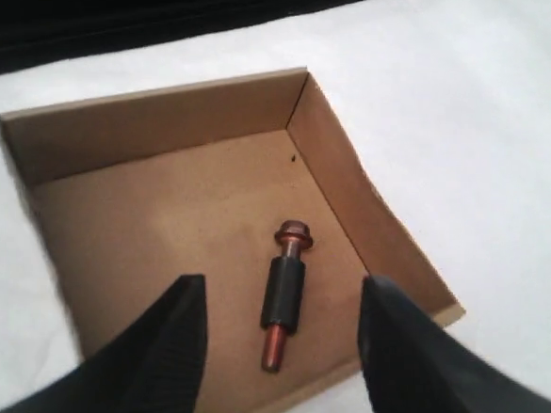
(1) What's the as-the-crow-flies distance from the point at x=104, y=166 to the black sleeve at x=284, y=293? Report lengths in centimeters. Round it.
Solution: 12 cm.
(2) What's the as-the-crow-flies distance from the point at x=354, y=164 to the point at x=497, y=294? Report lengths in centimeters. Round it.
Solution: 12 cm.
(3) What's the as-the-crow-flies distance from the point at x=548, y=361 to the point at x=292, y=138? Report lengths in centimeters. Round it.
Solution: 20 cm.
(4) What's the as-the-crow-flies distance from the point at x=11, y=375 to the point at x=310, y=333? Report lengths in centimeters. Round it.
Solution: 13 cm.
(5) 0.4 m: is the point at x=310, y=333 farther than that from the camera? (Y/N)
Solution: N.
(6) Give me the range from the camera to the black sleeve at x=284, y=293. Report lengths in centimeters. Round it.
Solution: 23 cm.
